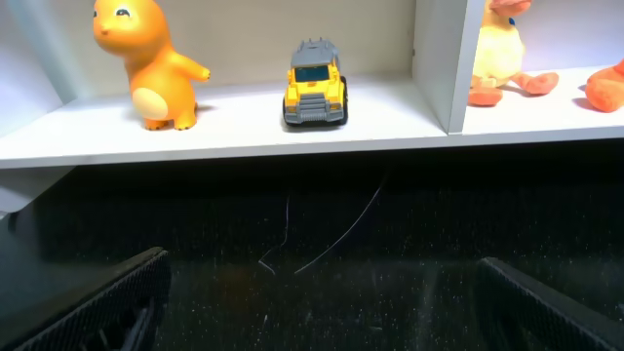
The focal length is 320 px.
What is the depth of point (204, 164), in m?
0.465
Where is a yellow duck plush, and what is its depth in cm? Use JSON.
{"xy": [497, 54], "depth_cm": 33.4}
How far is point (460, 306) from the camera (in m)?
0.244
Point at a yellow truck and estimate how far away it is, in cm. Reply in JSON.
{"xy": [316, 87], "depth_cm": 29.6}
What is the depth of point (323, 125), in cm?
32.9
